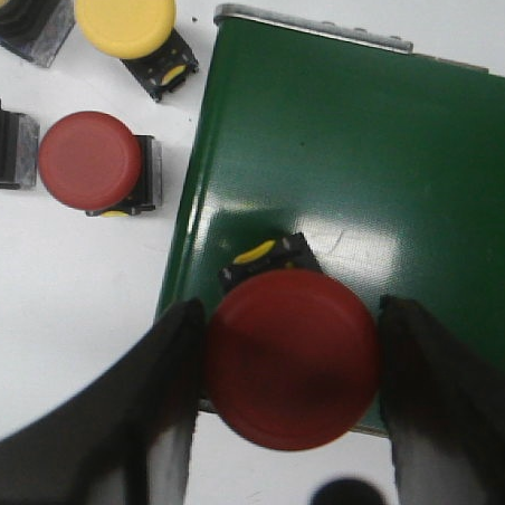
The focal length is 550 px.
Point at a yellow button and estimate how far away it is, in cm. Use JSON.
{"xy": [124, 5], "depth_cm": 21.1}
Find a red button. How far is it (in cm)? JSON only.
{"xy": [293, 364], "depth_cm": 11.5}
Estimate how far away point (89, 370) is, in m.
0.278
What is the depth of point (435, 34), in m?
0.294
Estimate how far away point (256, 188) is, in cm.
21.8
